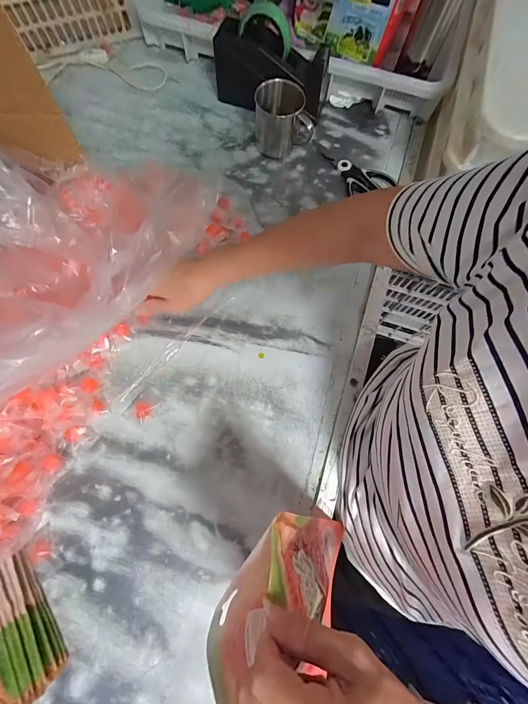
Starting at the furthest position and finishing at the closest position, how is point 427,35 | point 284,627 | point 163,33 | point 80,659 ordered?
point 163,33, point 427,35, point 80,659, point 284,627

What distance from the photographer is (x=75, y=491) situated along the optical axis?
0.369 m

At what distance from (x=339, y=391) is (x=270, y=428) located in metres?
0.112

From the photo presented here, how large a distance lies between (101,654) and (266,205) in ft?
2.113

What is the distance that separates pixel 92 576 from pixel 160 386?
0.231 m

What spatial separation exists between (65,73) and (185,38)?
0.821 ft

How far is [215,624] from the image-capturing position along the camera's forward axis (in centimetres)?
21.2

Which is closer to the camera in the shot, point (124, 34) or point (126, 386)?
point (126, 386)

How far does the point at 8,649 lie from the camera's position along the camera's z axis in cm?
29.4

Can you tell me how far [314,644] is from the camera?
18.0 cm

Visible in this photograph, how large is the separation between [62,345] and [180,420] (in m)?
0.171

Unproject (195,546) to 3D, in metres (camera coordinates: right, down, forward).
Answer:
(-0.082, 0.234, 0.353)

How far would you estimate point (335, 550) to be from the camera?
0.380 metres

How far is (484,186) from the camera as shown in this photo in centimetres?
22.3

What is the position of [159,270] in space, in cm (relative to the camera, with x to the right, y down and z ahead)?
(-12.9, -10.1, 36.3)

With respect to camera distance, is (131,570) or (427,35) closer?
(131,570)

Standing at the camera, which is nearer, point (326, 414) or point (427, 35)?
point (326, 414)

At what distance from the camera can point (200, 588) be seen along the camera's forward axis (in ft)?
1.117

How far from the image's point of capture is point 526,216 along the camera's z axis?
19.9 centimetres

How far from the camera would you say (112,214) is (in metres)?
0.435

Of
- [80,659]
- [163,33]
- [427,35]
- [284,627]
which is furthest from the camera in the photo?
[163,33]

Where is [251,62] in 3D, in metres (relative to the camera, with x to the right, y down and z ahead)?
(-0.022, -0.496, 0.503)

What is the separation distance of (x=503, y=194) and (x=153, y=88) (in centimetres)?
69.7
